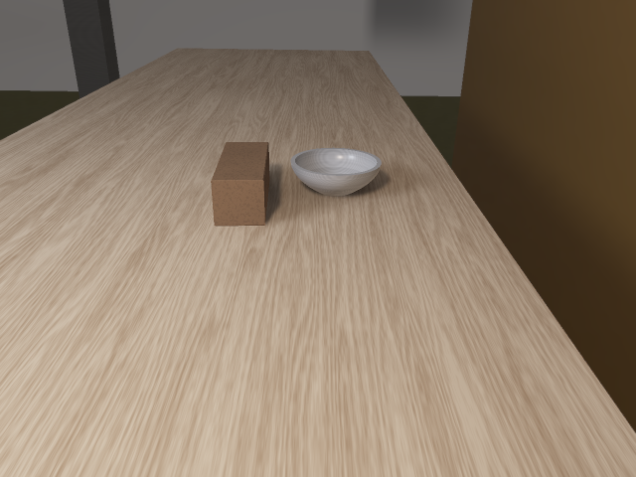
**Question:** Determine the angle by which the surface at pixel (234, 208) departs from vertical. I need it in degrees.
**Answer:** 0

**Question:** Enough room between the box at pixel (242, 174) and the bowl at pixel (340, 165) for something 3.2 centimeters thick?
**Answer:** No

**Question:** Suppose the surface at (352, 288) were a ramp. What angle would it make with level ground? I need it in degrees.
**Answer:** 0

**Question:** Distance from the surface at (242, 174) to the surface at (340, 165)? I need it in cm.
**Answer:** 14.1

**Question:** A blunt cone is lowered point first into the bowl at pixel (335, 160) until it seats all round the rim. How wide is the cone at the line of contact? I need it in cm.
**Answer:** 8.1

